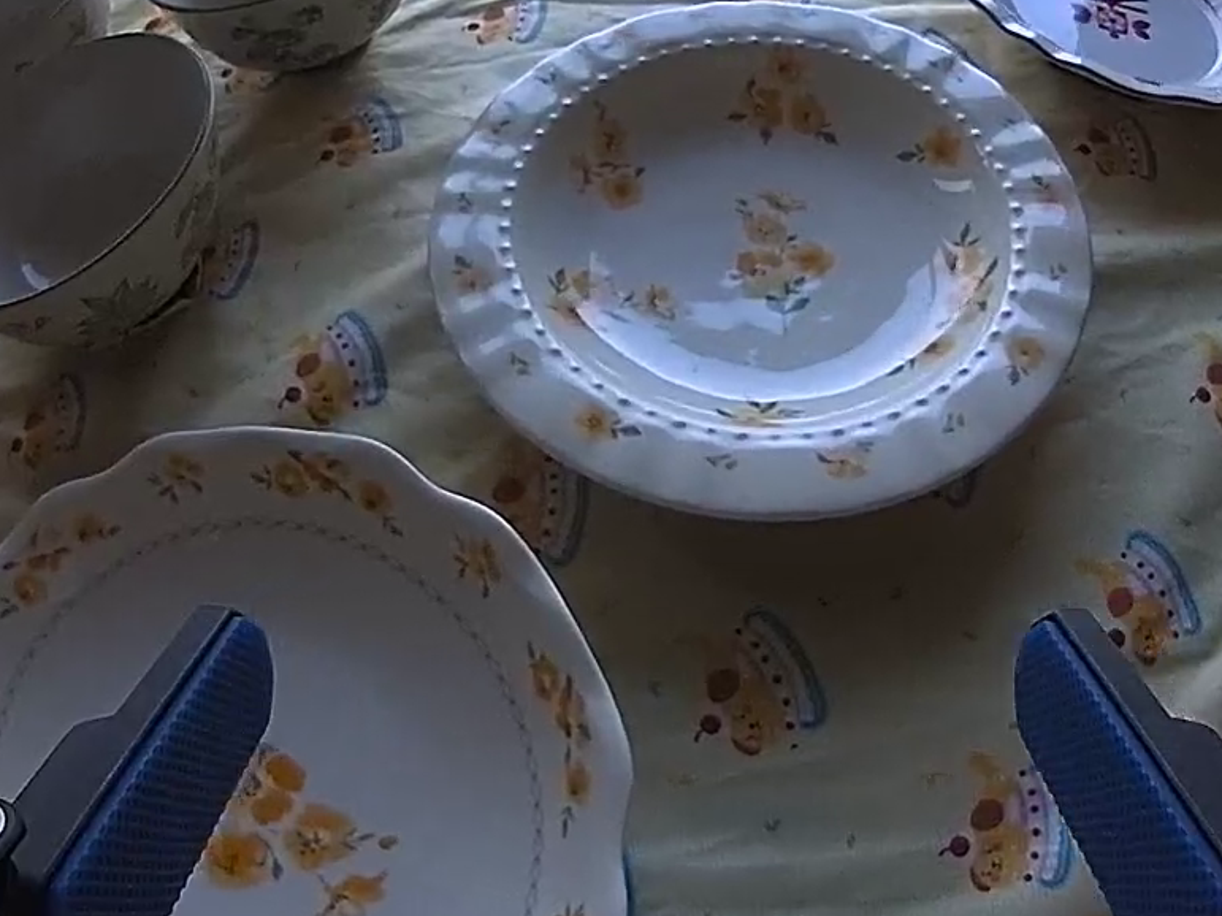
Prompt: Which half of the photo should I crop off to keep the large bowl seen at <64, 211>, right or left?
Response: right

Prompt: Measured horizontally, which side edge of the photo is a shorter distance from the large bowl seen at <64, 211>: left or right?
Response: left

